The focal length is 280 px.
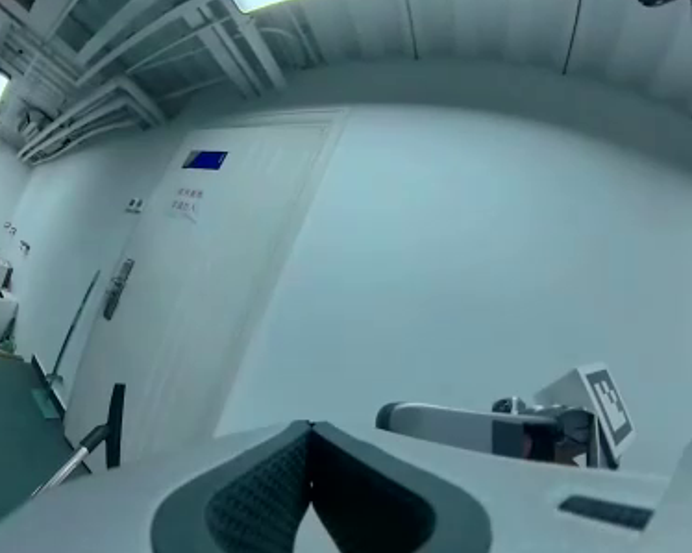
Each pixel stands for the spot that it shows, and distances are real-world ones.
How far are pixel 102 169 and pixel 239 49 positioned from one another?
1.730 meters

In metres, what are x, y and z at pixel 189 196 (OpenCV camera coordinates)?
(-0.797, -0.424, 1.287)

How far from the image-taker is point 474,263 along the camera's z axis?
882 mm

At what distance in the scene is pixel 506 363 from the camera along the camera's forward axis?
0.759 m

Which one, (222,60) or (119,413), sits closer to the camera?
(119,413)

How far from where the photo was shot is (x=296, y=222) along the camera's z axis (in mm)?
1086

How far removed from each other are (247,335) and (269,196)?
0.604m

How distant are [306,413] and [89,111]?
10.560 feet

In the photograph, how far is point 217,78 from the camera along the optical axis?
4.972 feet

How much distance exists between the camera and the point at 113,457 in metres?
0.493

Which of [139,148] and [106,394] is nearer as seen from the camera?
[106,394]

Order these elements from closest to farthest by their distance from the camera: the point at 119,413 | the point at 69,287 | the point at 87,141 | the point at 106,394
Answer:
1. the point at 119,413
2. the point at 106,394
3. the point at 69,287
4. the point at 87,141

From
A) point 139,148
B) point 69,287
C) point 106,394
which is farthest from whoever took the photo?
point 139,148

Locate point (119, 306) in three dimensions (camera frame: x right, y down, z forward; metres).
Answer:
(-1.156, 0.141, 1.157)

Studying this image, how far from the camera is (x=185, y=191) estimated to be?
1.313m

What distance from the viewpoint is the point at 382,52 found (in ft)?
4.397

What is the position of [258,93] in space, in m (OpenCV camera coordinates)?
(-0.517, -1.148, 1.517)

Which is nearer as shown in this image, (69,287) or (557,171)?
(557,171)

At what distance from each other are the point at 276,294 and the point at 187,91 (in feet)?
5.846

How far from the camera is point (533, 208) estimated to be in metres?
0.894

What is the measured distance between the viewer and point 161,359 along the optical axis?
3.283 feet

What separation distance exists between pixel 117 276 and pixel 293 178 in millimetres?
1075

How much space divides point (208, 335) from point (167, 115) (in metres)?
1.934
